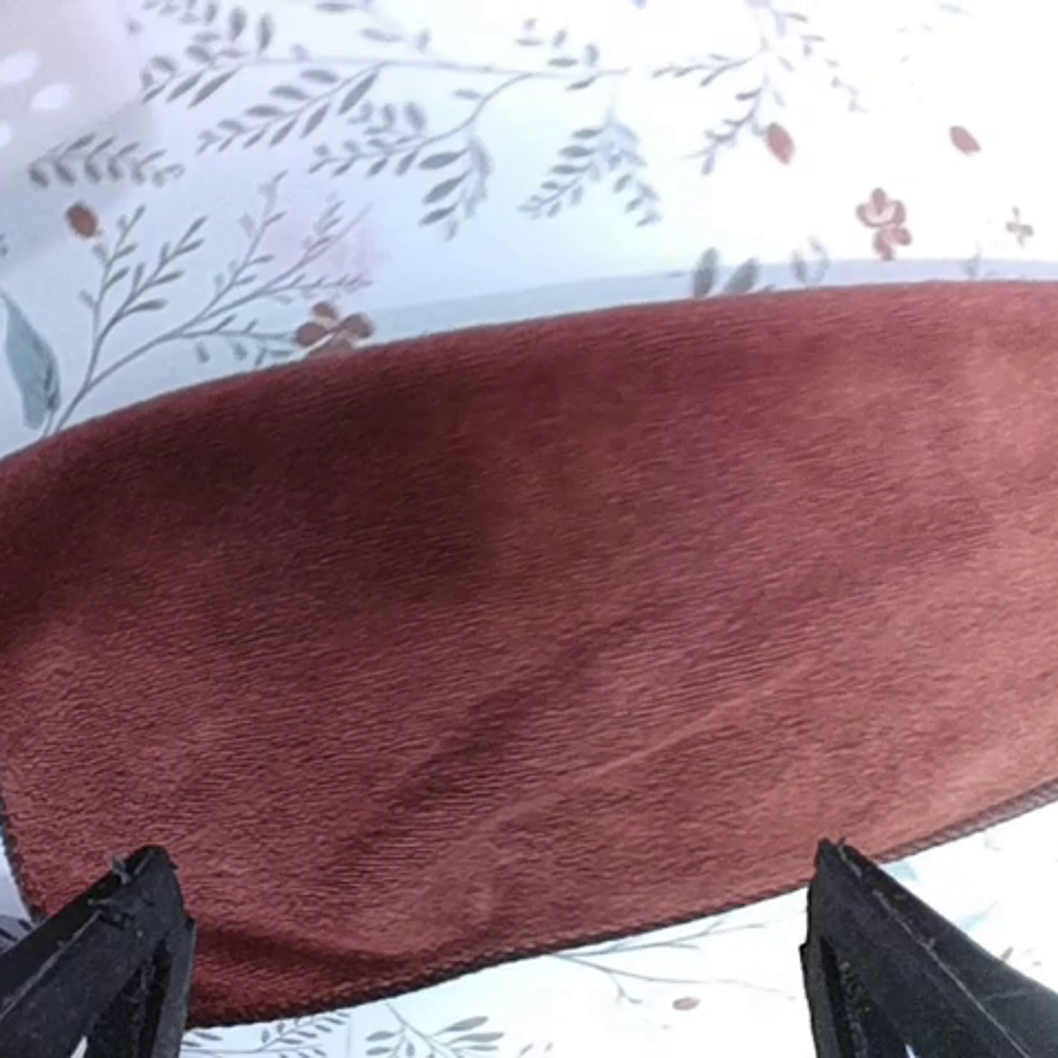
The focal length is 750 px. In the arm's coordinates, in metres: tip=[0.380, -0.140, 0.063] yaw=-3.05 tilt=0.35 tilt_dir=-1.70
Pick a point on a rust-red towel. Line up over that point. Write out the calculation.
Rust-red towel: pixel (488, 644)
Where the gripper would land: (475, 746)
Error right in the image ≈ 0.003 m
Error up in the image ≈ 0.022 m
Image right, in the arm's axes = (cos(yaw), sin(yaw)) = (cos(-3.05), sin(-3.05)) = (-0.996, -0.091)
Image up, in the arm's axes = (-sin(yaw), cos(yaw)) = (0.091, -0.996)
Move = error right * image right + error up * image up = 0.003 * (-0.996, -0.091) + 0.022 * (0.091, -0.996) = (-0.001, -0.022) m
New position = tip + move = (0.380, -0.140) + (-0.001, -0.022) = (0.379, -0.162) m
Length of the move = sqrt((-0.001)^2 + (-0.022)^2) = 0.022 m
Lined up before the move (within 0.02 m)? 0.022 >= 0.02, so no
